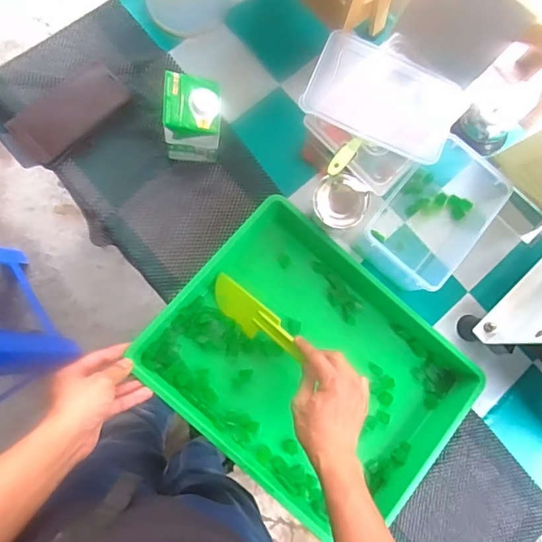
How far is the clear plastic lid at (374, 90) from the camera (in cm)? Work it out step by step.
Opposite edges: (315, 66), (450, 128)
Real size ≈ 19.7 cm
Size in pixels = √((450 - 315)² + (128 - 66)²) = 149 px
Focal length ≈ 490 px
Distance = focal length · real size / size in pixels = 490 · 19.7 / 149 = 64.8 cm
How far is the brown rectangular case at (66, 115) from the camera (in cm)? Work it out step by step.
Opposite edges: (13, 155), (114, 75)
Real size ≈ 18.0 cm
Size in pixels = √((114 - 13)² + (155 - 75)²) = 129 px
Distance = focal length · real size / size in pixels = 490 · 18.0 / 129 = 68.4 cm
